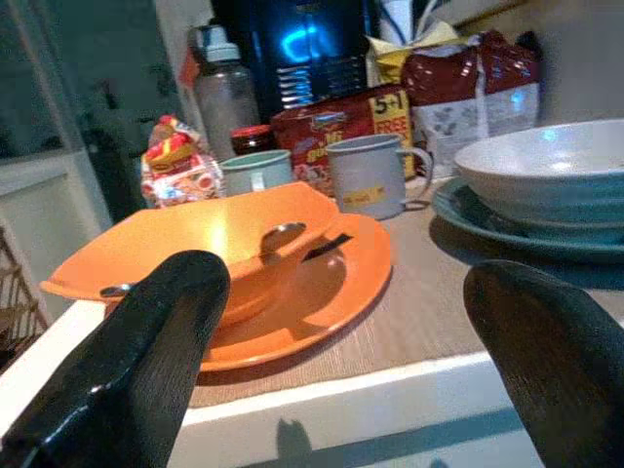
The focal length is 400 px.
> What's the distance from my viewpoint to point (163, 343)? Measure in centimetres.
6.7 cm
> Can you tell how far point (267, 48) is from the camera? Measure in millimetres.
658 mm
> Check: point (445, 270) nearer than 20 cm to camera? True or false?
False
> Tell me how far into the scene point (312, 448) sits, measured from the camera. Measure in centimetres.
20.5 cm
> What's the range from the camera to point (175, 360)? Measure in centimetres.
7.2 cm
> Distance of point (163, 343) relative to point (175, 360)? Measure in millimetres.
7 mm
